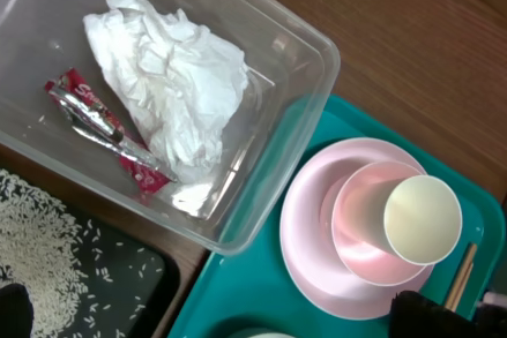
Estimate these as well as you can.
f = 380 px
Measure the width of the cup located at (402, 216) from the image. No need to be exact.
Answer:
Around 7 centimetres
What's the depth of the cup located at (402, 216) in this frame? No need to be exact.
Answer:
Around 33 centimetres
